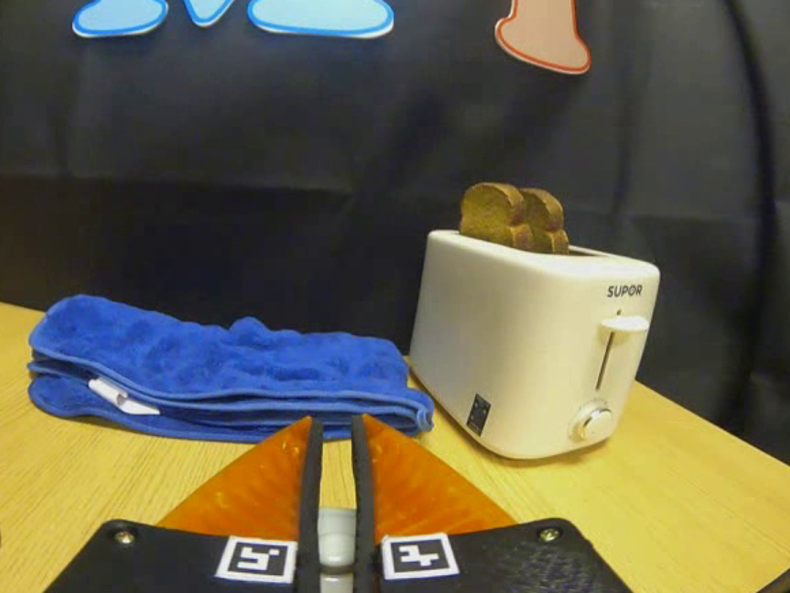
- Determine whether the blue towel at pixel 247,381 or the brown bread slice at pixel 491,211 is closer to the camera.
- The blue towel
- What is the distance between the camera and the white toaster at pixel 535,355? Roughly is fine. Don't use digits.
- Twenty-four centimetres
